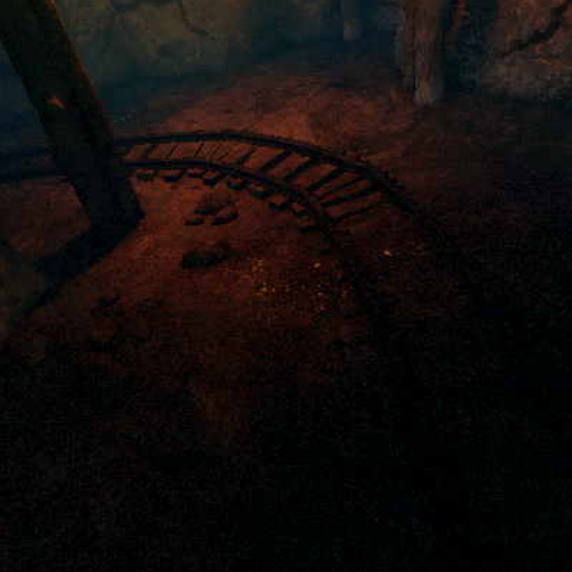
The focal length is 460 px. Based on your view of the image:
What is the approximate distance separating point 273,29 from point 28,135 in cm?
477

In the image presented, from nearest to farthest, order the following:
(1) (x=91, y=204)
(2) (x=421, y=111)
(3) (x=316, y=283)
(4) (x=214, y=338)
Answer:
(4) (x=214, y=338) → (3) (x=316, y=283) → (1) (x=91, y=204) → (2) (x=421, y=111)

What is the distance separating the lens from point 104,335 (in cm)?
337

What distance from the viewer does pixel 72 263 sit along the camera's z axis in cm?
460

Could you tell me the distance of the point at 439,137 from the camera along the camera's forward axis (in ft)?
17.5

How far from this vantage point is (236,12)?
7.83 metres

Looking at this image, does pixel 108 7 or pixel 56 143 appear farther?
pixel 108 7

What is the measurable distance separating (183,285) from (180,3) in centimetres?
649

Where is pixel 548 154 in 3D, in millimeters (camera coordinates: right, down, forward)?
(2557, -1302, 4693)

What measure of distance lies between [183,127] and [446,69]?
363 centimetres

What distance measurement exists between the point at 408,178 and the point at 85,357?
137 inches

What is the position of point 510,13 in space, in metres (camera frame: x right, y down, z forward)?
(2.47, -3.03, 5.21)

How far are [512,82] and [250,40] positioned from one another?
4.61 metres

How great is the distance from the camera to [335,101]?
20.0ft

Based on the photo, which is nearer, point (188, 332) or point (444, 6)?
point (188, 332)

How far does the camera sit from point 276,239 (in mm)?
4212

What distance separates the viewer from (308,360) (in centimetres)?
322

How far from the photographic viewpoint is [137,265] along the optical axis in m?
4.29

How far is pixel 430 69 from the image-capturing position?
18.4 feet

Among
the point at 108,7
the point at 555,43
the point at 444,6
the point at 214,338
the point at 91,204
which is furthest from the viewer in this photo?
the point at 108,7

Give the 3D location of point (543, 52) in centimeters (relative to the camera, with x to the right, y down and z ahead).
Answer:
(269, -246, 498)

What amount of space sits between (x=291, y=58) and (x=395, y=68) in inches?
84.1

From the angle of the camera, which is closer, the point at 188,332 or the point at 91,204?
the point at 188,332
